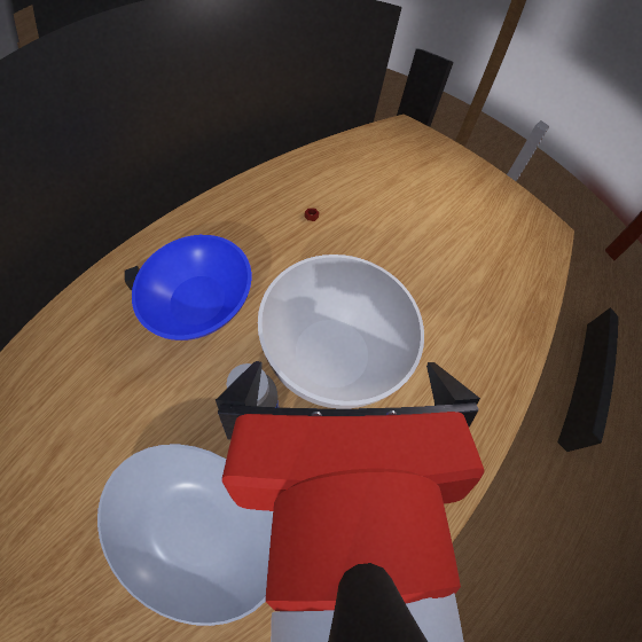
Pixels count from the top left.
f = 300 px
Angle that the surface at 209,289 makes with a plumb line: 90°
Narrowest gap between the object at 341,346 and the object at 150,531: 8cm
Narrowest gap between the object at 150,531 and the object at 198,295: 11cm
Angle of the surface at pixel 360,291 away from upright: 23°
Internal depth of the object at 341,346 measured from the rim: 8cm
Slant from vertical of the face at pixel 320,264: 6°
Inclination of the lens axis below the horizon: 61°
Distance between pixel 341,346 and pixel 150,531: 29cm
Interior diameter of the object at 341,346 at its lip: 15cm
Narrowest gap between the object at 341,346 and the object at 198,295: 3cm
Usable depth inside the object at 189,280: 4cm
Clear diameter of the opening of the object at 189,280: 14cm
